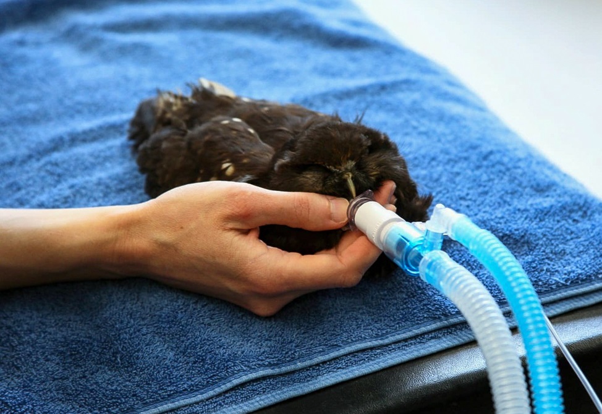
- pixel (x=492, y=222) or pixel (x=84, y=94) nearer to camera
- pixel (x=492, y=222)
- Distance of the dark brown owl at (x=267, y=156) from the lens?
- 52.7 cm
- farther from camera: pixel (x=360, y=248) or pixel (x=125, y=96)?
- pixel (x=125, y=96)
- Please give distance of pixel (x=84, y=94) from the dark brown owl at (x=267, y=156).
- 26.2 cm
